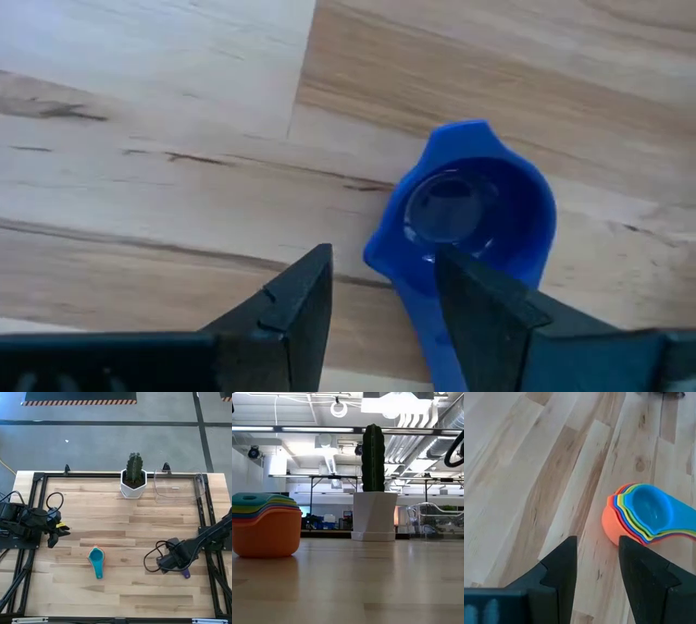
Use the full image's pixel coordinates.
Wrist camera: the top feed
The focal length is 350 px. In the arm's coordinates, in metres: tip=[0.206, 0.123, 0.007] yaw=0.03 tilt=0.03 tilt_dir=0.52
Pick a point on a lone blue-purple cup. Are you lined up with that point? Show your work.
Lone blue-purple cup: at (466, 213)
Spot straight below the gripper: (388, 257)
Offset right in the image ≈ 0.029 m
Offset up in the image ≈ 0.008 m
Image right, in the arm's axes = (cos(yaw), sin(yaw)) = (cos(0.03), sin(0.03)) = (1.000, 0.030)
Image up, in the arm's axes = (-sin(yaw), cos(yaw)) = (-0.030, 1.000)
Move = offset right × image right + offset up × image up = 0.029 × (1.000, 0.030) + 0.008 × (-0.030, 1.000) = (0.029, 0.009) m
Goal = tip + move = (0.206, 0.123) + (0.029, 0.009) = (0.235, 0.132) m
Length of the move = √(0.029² + 0.009²) = 0.030 m
Lined up (within 0.02 m)? 0.030 ≥ 0.02, so no
